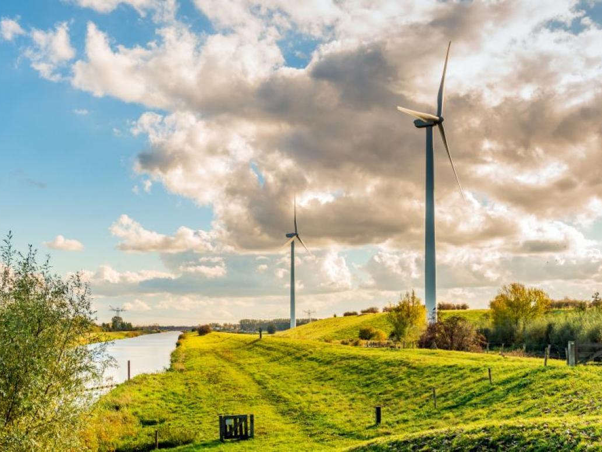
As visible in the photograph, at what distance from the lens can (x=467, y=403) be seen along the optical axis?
43.0m

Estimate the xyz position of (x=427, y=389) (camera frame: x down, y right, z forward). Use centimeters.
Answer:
(1420, 1088, 4963)

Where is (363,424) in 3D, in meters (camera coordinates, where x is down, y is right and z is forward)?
(15.14, 4.74, 43.28)

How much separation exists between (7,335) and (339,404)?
109 feet

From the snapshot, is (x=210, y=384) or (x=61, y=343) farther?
(x=210, y=384)

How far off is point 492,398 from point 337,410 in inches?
533

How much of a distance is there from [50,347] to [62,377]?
5.60ft

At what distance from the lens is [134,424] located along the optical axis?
48320mm

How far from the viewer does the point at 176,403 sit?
5768cm

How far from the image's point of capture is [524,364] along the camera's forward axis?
5182cm

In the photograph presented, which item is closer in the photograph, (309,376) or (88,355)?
(88,355)

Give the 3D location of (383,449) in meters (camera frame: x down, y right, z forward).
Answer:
(12.21, 4.45, 31.15)

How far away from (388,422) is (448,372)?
1225cm

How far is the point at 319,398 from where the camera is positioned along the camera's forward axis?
55196mm

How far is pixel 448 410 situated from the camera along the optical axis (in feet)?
140

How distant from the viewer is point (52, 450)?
26341 millimetres

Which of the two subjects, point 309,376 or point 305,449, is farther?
point 309,376

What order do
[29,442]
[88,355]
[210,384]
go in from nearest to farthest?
[29,442], [88,355], [210,384]

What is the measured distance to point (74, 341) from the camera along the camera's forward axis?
2967cm

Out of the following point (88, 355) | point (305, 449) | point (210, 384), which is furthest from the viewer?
point (210, 384)

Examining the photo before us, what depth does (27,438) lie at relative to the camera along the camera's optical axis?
24.3 metres

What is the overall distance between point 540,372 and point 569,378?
140 inches

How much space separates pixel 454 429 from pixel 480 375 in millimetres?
19426
